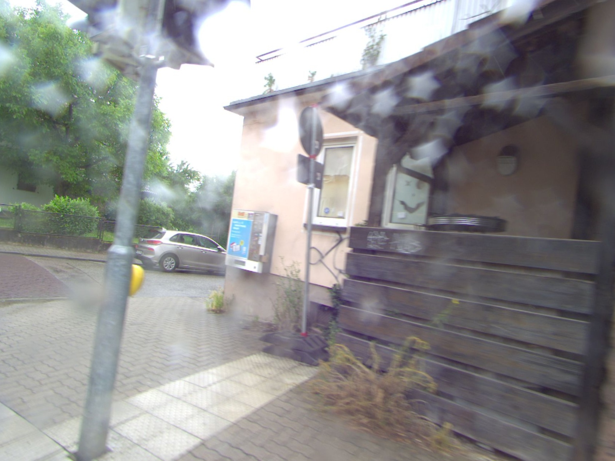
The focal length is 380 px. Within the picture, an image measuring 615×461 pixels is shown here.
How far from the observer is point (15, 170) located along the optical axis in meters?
20.3

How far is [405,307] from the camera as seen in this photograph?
326 centimetres

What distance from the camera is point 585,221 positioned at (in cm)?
374

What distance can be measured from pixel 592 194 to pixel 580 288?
180cm

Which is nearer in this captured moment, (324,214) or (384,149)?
(384,149)

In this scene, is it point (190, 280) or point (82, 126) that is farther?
point (82, 126)

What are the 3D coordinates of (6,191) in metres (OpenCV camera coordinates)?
(-17.47, -2.20, 21.67)

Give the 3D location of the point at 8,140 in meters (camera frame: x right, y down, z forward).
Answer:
(-15.24, -4.44, 19.08)

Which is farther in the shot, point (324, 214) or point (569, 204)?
point (324, 214)

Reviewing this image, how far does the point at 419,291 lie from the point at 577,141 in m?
1.49

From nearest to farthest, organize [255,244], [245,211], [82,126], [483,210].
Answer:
[483,210]
[255,244]
[245,211]
[82,126]

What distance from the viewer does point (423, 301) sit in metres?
3.11

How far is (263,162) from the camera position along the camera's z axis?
7101 millimetres

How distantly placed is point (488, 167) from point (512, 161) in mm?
282

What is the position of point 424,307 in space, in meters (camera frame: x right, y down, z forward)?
(0.95, 0.60, 3.10)

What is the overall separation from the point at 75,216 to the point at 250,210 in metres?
10.5

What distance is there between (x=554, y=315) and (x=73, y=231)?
15.8 metres

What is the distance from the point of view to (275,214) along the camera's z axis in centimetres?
680

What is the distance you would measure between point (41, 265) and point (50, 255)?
8.40 feet

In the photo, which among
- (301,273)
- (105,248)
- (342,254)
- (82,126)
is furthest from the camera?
(82,126)

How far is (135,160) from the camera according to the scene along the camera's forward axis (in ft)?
77.2

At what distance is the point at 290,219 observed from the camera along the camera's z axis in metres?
6.55

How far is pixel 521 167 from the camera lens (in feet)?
14.1
